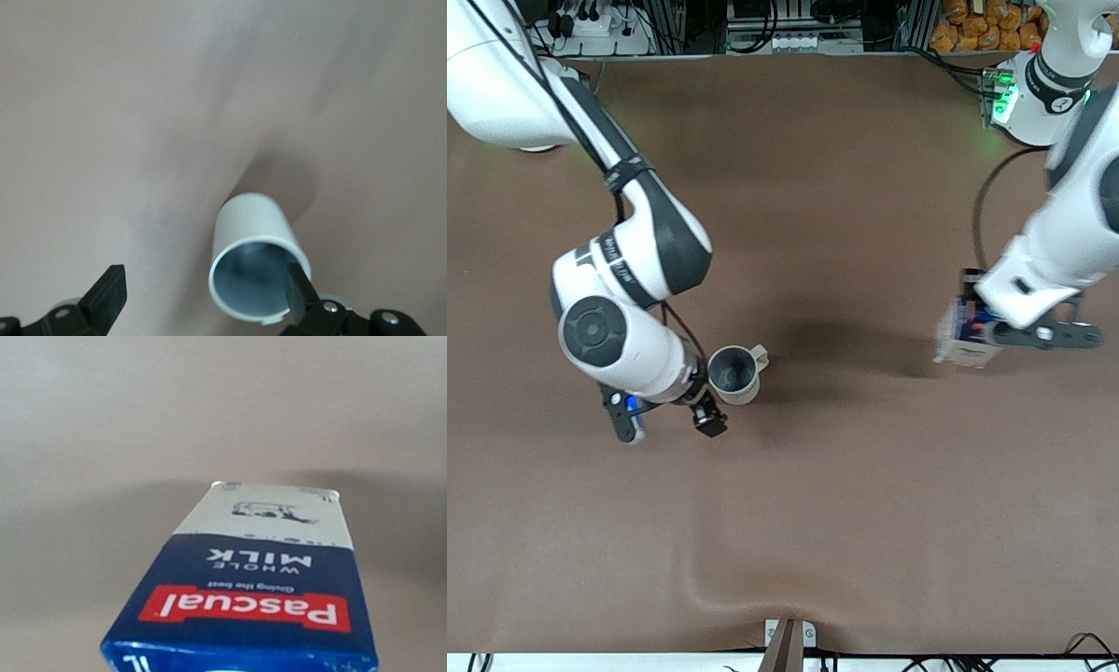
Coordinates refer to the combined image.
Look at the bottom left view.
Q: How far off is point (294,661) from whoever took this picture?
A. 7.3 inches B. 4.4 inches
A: B.
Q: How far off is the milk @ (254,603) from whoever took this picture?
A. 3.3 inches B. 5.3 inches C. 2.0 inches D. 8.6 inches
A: B.
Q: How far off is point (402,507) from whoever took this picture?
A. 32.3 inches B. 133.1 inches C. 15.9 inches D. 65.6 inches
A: C.
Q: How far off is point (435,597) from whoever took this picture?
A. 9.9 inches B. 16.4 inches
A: B.
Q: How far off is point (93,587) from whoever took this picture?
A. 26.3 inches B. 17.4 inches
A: B.
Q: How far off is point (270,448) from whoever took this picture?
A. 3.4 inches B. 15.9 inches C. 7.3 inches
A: B.
